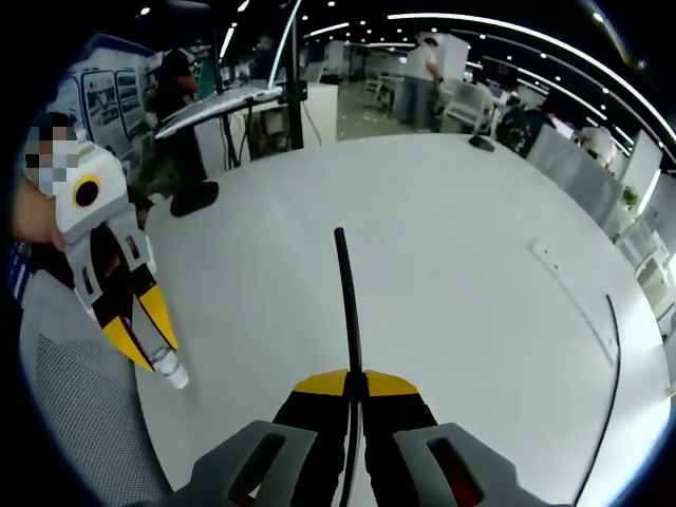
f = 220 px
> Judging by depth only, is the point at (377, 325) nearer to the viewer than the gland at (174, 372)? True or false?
false
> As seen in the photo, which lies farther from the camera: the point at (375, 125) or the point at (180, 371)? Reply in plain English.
The point at (375, 125), by depth.
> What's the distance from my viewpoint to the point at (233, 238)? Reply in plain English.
It's 264 millimeters away.
